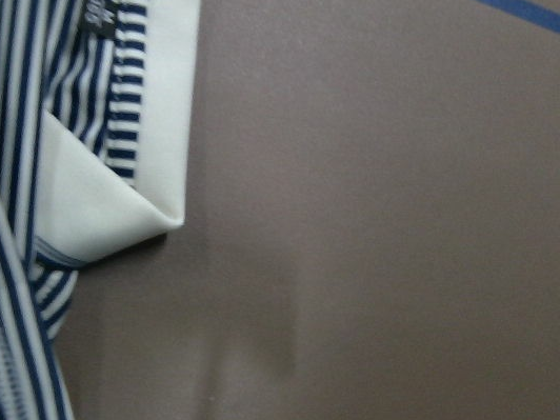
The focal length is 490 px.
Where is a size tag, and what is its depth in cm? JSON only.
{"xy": [100, 11], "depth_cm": 17.4}
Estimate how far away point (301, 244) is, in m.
0.20
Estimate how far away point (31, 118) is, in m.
0.16
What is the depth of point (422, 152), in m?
0.22
